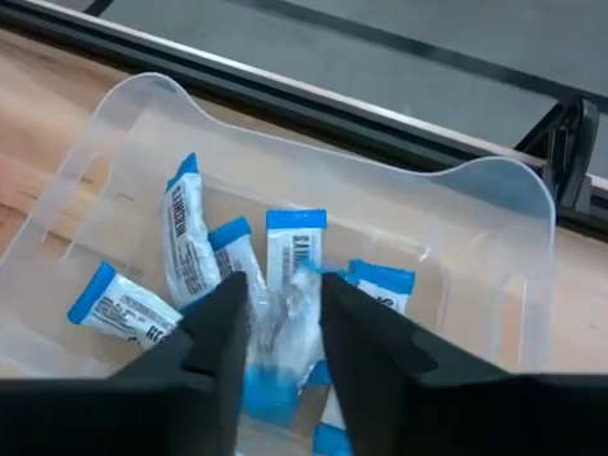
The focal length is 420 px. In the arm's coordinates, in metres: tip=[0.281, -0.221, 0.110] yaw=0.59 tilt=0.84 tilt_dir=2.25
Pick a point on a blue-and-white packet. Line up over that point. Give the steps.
Blue-and-white packet: at (284, 335)
Spot straight below the gripper: (295, 356)
Offset right in the image ~ -0.006 m
Offset up in the image ~ 0.010 m
Image right, in the arm's axes = (cos(yaw), sin(yaw)) = (cos(0.59), sin(0.59)) = (0.831, 0.556)
Image up, in the arm's axes = (-sin(yaw), cos(yaw)) = (-0.556, 0.831)
Move = offset right * image right + offset up * image up = -0.006 * (0.831, 0.556) + 0.010 * (-0.556, 0.831) = (-0.011, 0.005) m
New position = tip + move = (0.281, -0.221) + (-0.011, 0.005) = (0.270, -0.216) m
Length of the move = sqrt((-0.011)**2 + 0.005**2) = 0.012 m
Lined up to begin with (within 0.02 m)? 0.012 < 0.02, so yes
